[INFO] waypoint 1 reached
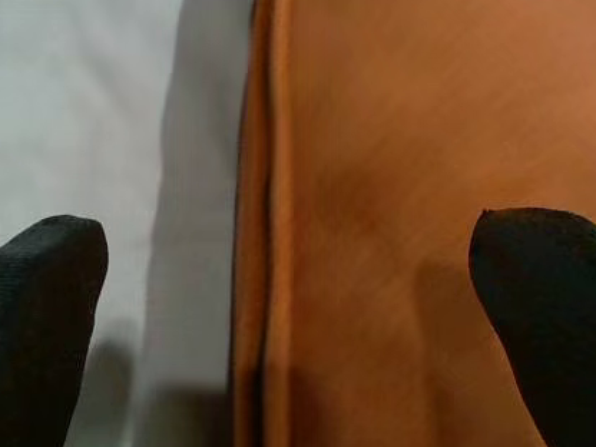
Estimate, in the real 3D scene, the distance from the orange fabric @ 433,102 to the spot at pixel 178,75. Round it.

0.09m.

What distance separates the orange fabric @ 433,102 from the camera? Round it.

0.15m.

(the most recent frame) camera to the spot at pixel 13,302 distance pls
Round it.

0.07m.

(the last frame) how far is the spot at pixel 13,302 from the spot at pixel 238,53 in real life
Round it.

0.17m.

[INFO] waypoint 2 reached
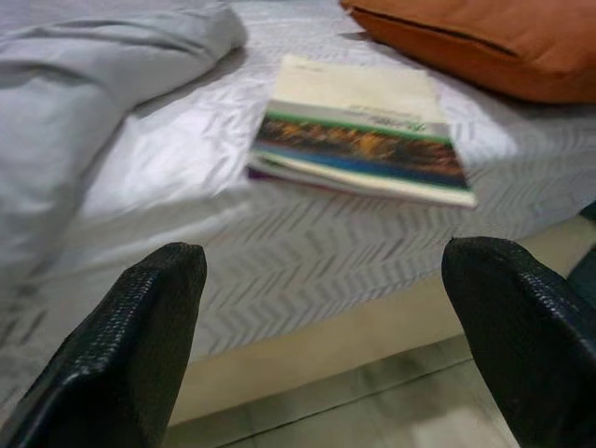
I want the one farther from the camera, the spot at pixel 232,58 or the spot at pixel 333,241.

The spot at pixel 232,58.

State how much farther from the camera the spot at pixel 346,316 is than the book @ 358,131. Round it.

0.07m.

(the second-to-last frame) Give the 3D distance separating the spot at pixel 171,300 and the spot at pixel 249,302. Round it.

0.03m.

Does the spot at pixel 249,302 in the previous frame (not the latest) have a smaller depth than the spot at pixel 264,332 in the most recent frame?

Yes.

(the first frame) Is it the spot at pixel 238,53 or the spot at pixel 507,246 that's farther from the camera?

The spot at pixel 238,53.

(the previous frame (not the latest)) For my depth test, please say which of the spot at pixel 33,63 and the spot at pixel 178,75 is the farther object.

The spot at pixel 178,75.

